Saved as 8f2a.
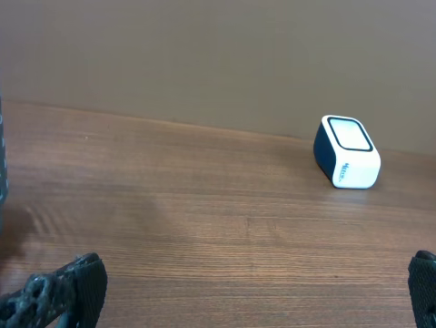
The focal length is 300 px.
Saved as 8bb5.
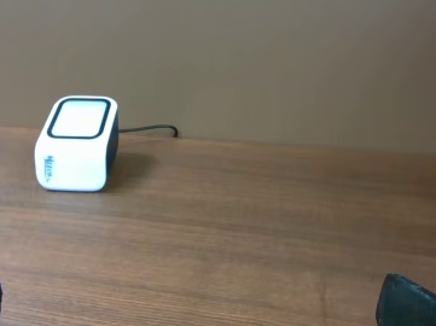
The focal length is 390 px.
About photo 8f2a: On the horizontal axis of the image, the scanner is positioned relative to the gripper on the right.
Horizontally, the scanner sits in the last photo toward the left.
